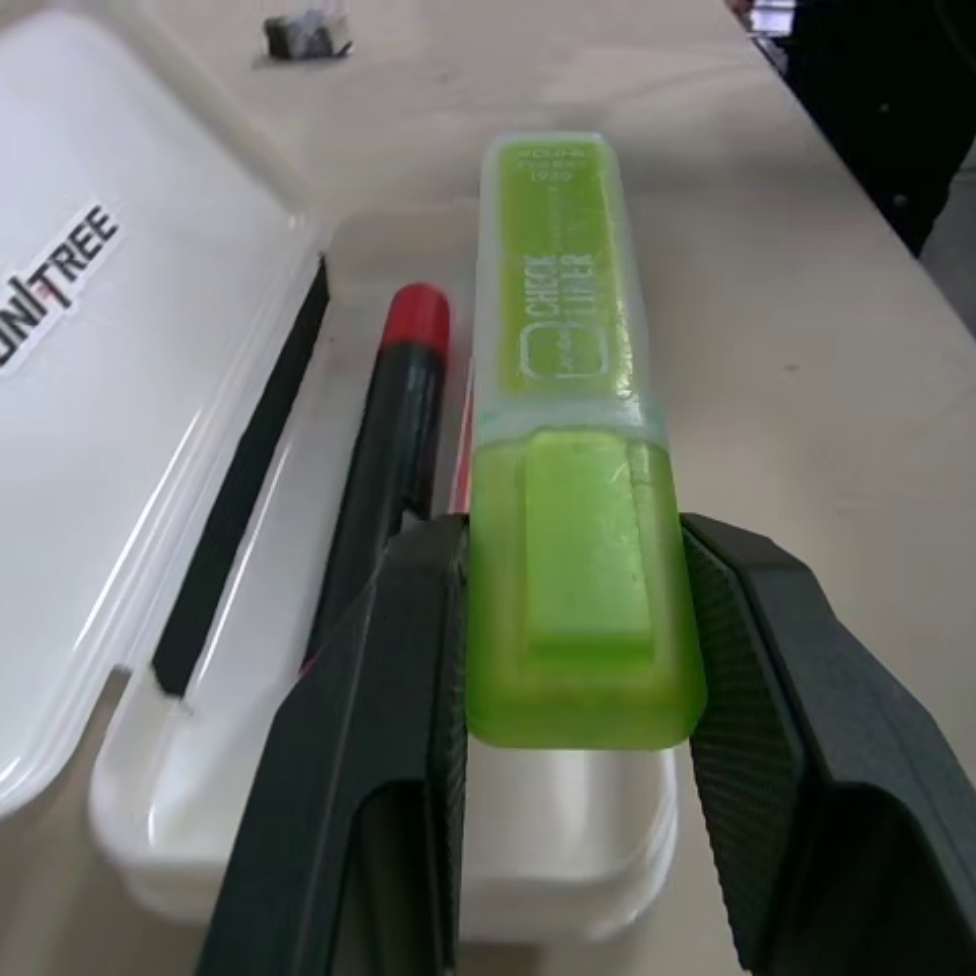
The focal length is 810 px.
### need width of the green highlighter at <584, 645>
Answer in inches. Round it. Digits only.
1

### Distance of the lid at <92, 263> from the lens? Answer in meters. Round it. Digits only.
0.17

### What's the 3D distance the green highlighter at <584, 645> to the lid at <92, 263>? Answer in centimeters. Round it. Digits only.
14

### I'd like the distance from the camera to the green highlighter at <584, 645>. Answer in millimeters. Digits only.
82

